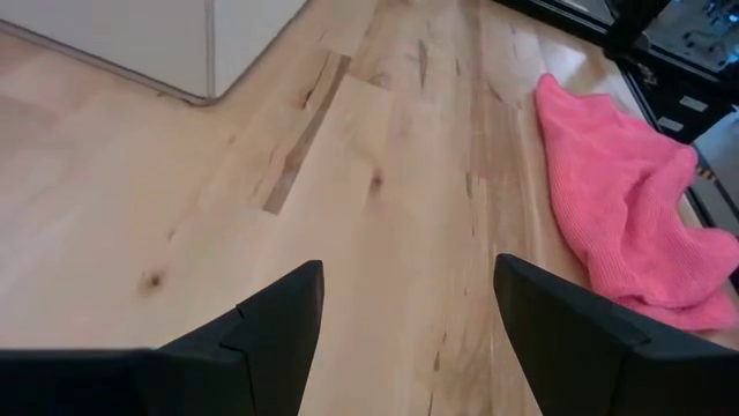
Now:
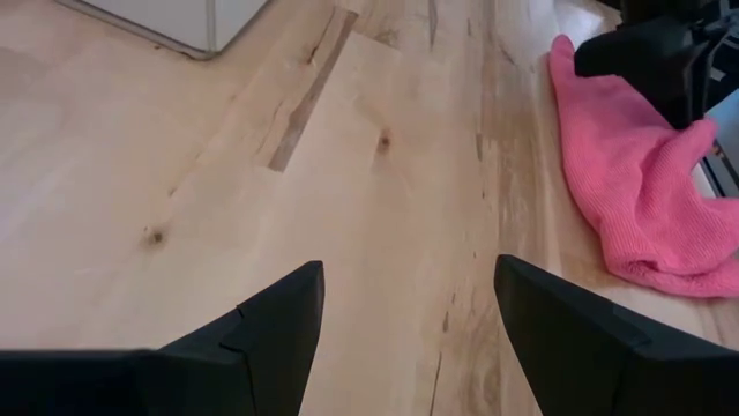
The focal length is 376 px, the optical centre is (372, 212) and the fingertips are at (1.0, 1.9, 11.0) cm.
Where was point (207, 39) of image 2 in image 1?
[206, 87]
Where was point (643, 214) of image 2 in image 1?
[631, 248]
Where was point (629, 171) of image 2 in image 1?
[614, 205]
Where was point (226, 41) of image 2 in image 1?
[226, 87]
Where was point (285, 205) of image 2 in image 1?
[280, 246]
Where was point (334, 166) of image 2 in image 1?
[327, 207]
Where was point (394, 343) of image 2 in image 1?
[386, 384]
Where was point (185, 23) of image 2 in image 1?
[185, 72]
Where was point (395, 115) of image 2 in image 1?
[388, 154]
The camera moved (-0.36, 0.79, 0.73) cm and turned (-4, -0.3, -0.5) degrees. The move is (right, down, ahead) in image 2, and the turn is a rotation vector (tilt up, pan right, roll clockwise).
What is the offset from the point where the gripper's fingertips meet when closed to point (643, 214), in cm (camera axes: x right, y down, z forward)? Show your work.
In image 1: (631, 248)
Lens distortion: small, but there's too little parallax to triangulate reliably
Estimated depth ≈ 26.8 cm
Right of the camera ≈ 19.6 cm
Down from the camera ≈ 0.1 cm
From the fingertips = (right, down, depth) - fingertips = (19.6, 0.1, 26.8) - (1.0, 1.9, 11.0) = (18.6, -1.8, 15.8) cm
Is that point where the fingertips would close? no
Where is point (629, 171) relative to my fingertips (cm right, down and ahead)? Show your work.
In image 1: (614, 205)
Lens distortion: small
Without the rotation = (614, 205) rotated by (4, 0.3, 0.5) degrees = (618, 181)
Shift in x = 618 - 629 = -11 px
Pixels from centre = 618 - 372 = 246 px
Depth = (focal length × move right - pixels from centre × move ahead) / shift = (376 × (-0.36) - 246 × 0.73) / (-11) = (-135.36 - 179.58) / (-11) = -314.94 / (-11) = 28.6 cm
Right of the camera ≈ 19.8 cm
Down from the camera ≈ -3.2 cm
From the fingertips = (right, down, depth) - fingertips = (19.8, -3.2, 28.6) - (1.0, 1.9, 11.0) = (18.8, -5.1, 17.6) cm
Is that point where the fingertips would close? no
